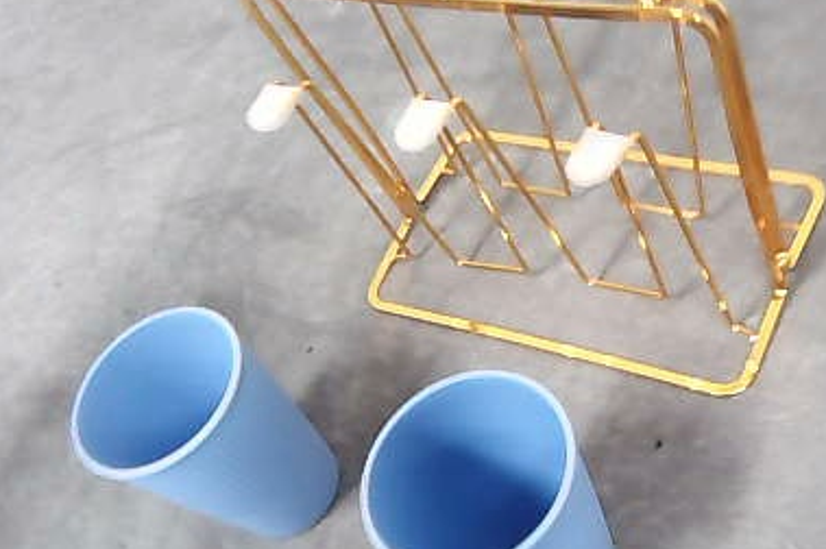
4 inches wide hole, the blue cup at (179,417) pass or not
a. No
b. Yes
b
How long is the blue cup at (179,417) physically?
a. 4.7 inches
b. 2.1 inches
c. 10.2 inches
a
